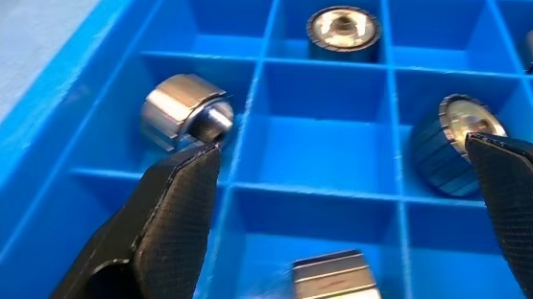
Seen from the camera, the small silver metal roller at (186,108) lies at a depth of 13.5 cm.
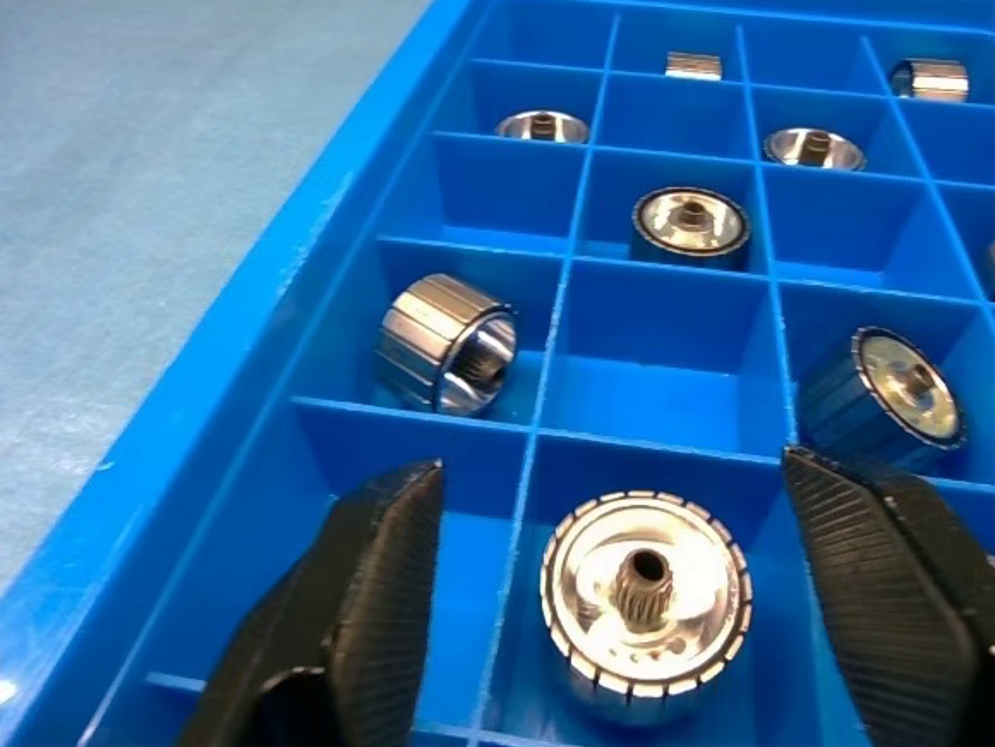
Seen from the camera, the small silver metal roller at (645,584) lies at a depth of 12.0 cm.
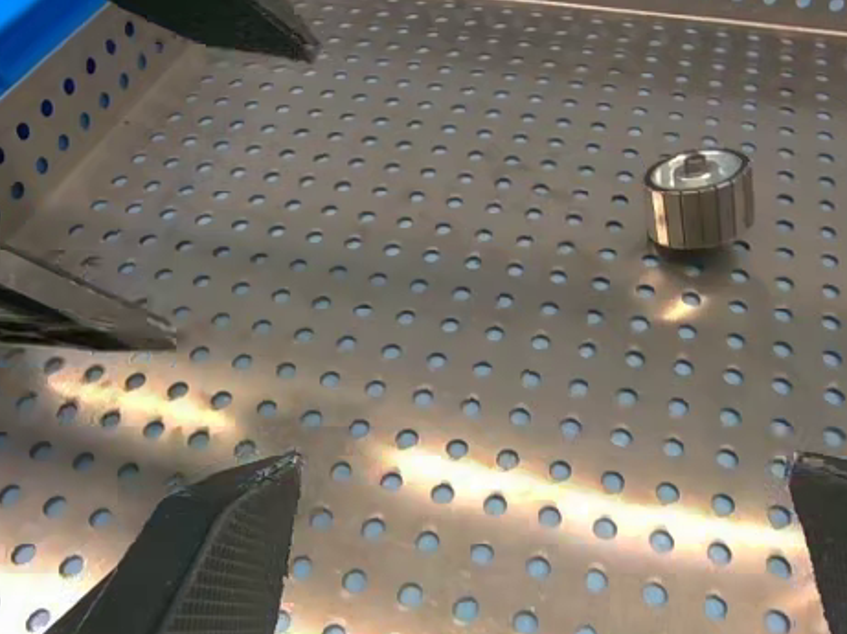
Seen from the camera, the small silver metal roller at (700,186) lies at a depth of 25.1 cm.
